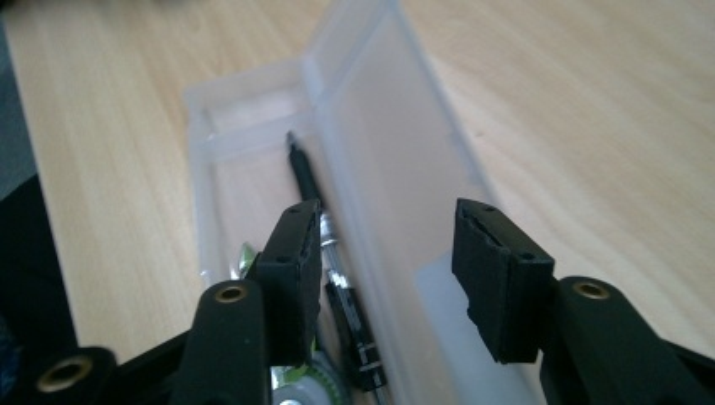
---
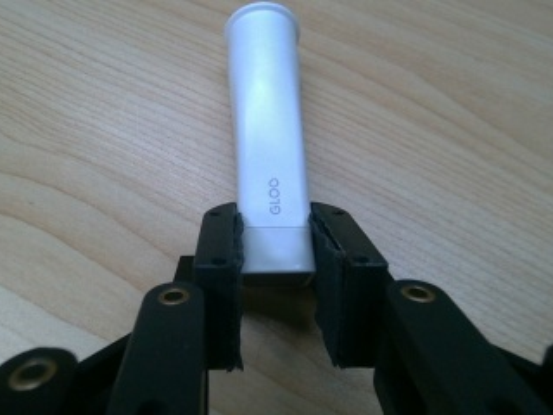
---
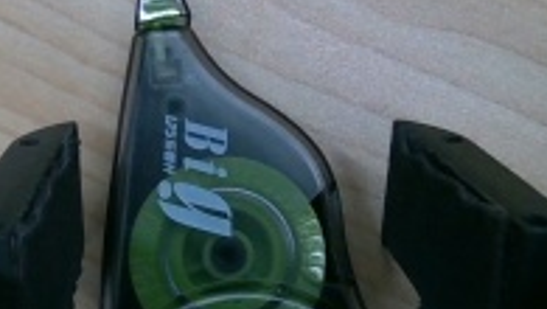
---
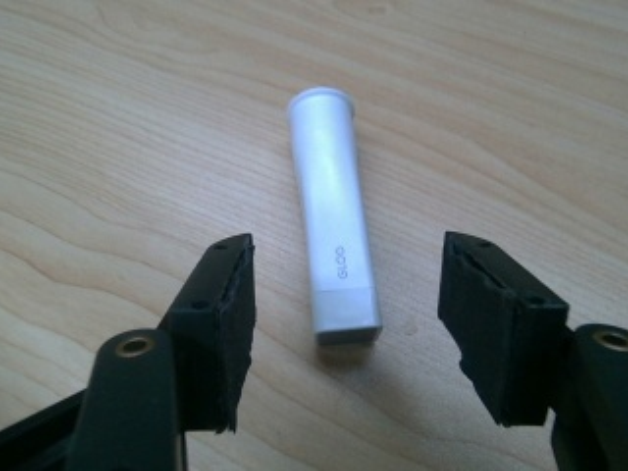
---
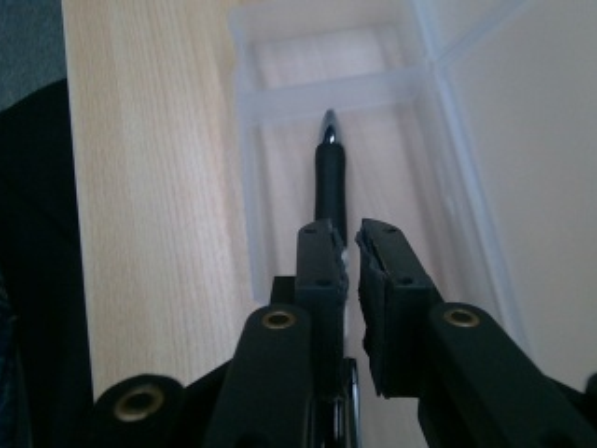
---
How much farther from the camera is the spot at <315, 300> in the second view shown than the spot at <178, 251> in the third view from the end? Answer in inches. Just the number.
1.2
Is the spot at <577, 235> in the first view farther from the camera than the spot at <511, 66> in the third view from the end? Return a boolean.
true
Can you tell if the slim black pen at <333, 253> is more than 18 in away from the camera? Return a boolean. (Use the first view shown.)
false
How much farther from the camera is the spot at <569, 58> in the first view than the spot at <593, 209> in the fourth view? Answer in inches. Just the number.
2.6
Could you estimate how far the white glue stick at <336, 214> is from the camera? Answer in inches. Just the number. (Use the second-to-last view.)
5.3
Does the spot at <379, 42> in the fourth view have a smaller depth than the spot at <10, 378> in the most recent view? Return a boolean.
false
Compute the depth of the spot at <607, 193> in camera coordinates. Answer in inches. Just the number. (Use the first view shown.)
7.4
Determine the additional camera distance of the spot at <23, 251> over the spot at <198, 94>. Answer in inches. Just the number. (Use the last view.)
1.6
